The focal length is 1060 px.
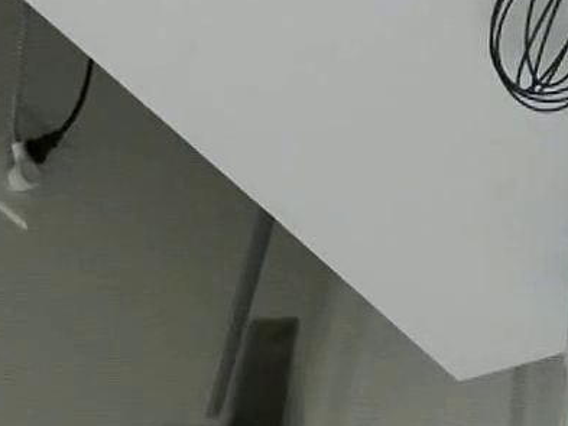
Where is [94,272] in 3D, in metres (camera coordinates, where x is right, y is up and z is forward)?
(-0.196, -0.063, 1.135)

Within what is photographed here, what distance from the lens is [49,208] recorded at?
1117mm

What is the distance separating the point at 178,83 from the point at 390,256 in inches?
7.72

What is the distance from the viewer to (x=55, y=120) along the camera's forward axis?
114.4 centimetres

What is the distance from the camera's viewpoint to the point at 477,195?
2.216 ft

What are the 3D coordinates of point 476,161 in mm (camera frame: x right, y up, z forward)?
(120, 33, 653)

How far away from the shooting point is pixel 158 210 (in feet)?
3.96

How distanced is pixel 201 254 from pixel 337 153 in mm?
573

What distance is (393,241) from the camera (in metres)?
0.73

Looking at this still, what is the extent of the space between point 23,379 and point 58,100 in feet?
0.97

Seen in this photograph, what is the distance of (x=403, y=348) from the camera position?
1.19 meters

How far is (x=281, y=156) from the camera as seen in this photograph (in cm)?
68.9

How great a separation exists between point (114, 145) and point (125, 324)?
0.20m

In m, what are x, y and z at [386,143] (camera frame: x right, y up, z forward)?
(0.065, 0.043, 0.658)

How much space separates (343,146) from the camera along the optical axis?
0.67 meters

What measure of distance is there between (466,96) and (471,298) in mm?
197

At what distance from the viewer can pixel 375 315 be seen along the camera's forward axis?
4.182 feet
